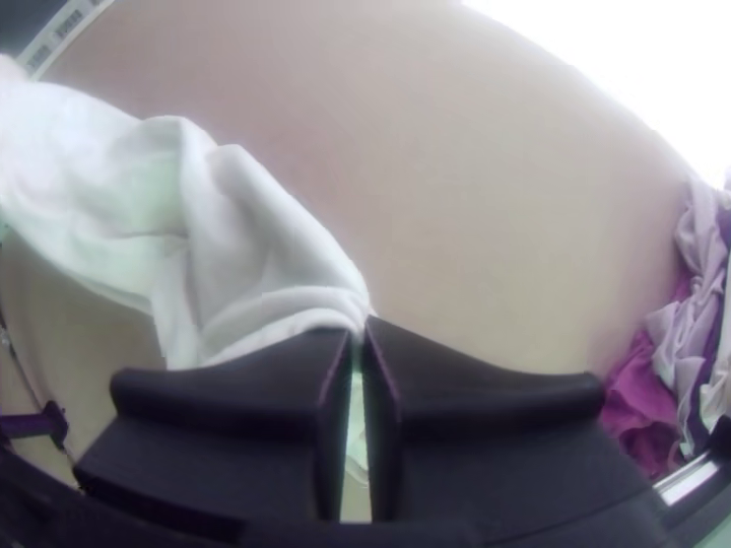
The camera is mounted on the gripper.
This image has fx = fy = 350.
Input: Can you tell me whether the point at column 121, row 81 or the point at column 88, row 330 is closer to the camera?
Output: The point at column 121, row 81 and the point at column 88, row 330 differ in depth, and the closer of them is the point at column 88, row 330.
Input: Not the pixel distance, the real one: how far is the point at column 88, row 330 from the point at column 404, row 292?
Output: The distance separating the point at column 88, row 330 and the point at column 404, row 292 is roughly 0.332 metres.
Input: Looking at this photo, what's the depth of the point at column 330, row 214?
Output: The image puts the point at column 330, row 214 at a depth of 0.293 metres.
